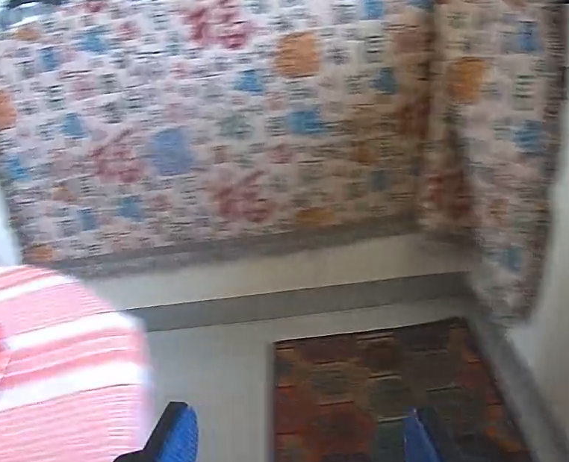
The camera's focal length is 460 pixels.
Check: the spot at 468,318 nearer than 260 cm to camera?
=> yes
the depth at the spot at 296,283?
=> 109.2 cm
Check whether the spot at 73,191 lies at a greater depth than the spot at 549,403.
=> yes
